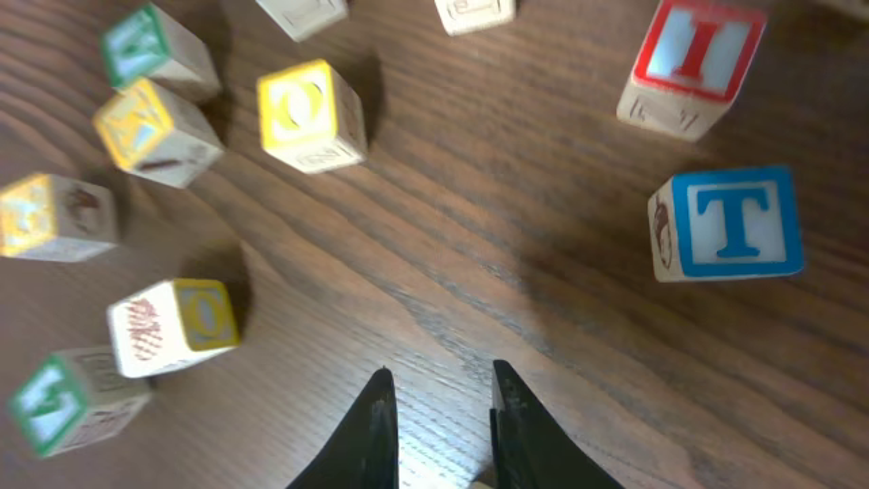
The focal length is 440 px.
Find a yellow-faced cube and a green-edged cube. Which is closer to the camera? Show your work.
Yellow-faced cube: at (312, 122), depth ≈ 15.9 cm
Green-edged cube: at (152, 49), depth ≈ 18.3 cm
Comparison: 15.9 < 18.3
Closer: yellow-faced cube
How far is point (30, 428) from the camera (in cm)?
17.3
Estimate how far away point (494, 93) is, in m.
0.17
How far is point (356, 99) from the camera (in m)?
0.18
